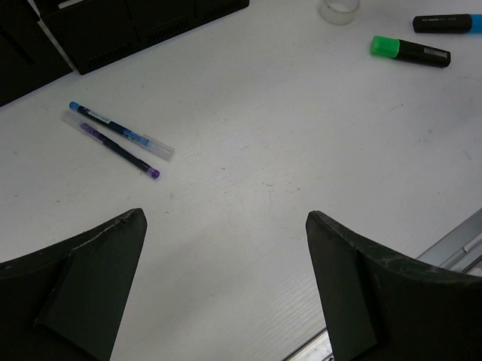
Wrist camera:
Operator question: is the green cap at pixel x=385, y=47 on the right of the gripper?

Yes

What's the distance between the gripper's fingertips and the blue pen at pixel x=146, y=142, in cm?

Something like 22.9 cm.

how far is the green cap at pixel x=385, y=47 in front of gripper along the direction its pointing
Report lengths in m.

0.308 m from the fingertips.

